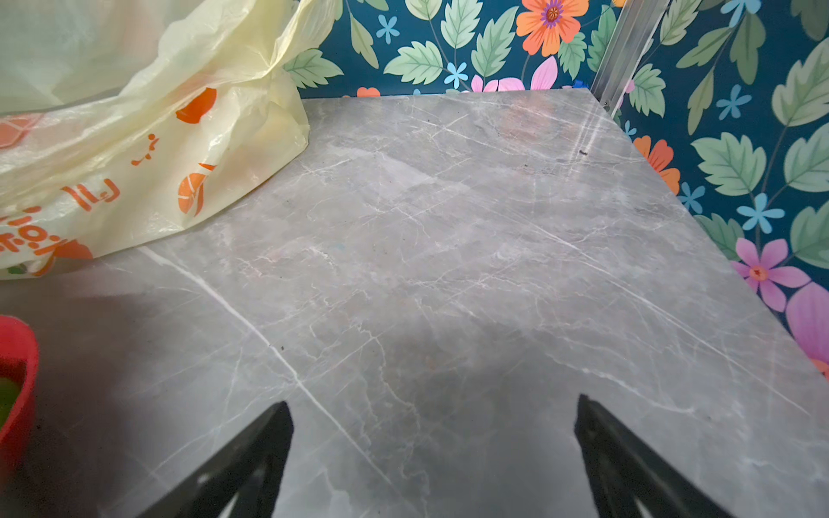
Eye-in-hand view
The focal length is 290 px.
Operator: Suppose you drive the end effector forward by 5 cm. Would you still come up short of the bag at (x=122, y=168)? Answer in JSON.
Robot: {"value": true}
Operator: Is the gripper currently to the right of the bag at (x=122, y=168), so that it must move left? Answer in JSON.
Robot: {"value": true}
